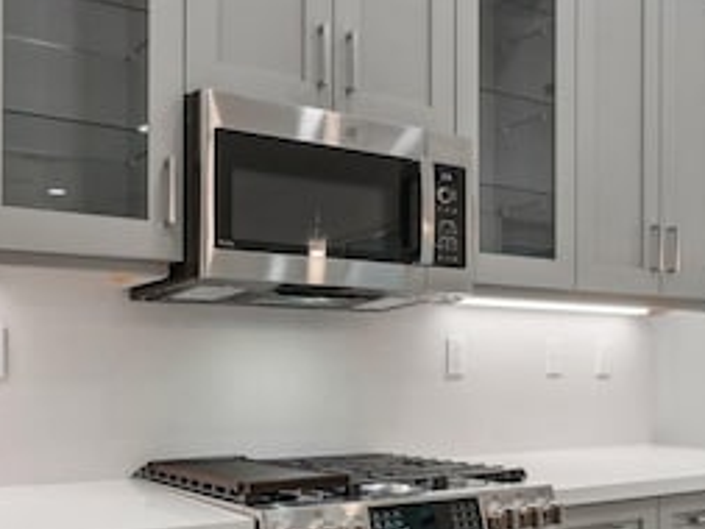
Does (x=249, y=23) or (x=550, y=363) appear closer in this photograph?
(x=249, y=23)

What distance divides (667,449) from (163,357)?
1.89 m

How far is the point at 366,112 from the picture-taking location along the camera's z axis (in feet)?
7.70

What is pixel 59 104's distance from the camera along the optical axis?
191 centimetres

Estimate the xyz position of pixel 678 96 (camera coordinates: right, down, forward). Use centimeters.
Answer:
(102, -52, 313)

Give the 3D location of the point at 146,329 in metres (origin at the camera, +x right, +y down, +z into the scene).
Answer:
(-0.53, 0.17, 2.30)

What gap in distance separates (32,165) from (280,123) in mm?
562

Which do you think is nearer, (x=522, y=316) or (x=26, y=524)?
(x=26, y=524)

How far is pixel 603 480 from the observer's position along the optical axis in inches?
94.2

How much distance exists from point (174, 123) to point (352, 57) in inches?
20.9

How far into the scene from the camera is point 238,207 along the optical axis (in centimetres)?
204

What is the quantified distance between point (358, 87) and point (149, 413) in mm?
966

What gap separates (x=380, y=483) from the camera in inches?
79.5

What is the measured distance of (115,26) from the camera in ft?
6.55

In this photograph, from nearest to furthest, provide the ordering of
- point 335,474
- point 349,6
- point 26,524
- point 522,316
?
point 26,524 < point 335,474 < point 349,6 < point 522,316

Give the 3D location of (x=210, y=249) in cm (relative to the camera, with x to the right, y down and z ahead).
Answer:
(-31, -3, 197)

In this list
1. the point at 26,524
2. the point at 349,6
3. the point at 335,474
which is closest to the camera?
the point at 26,524

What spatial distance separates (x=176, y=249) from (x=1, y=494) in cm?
68

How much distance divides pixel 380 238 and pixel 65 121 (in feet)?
2.61

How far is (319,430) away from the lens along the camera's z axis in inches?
102

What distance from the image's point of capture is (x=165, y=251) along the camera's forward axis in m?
1.98

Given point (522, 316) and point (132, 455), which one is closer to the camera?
point (132, 455)

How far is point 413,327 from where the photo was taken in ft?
9.34
